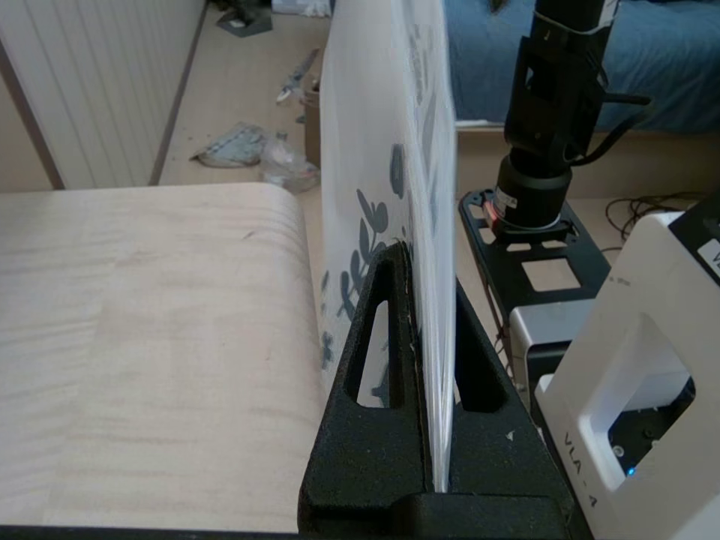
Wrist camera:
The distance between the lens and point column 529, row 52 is 46.9 cm.
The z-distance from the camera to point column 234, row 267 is 32.6 cm.
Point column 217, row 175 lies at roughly 161.8 cm from the camera.
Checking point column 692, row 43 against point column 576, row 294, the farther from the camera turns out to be point column 692, row 43.
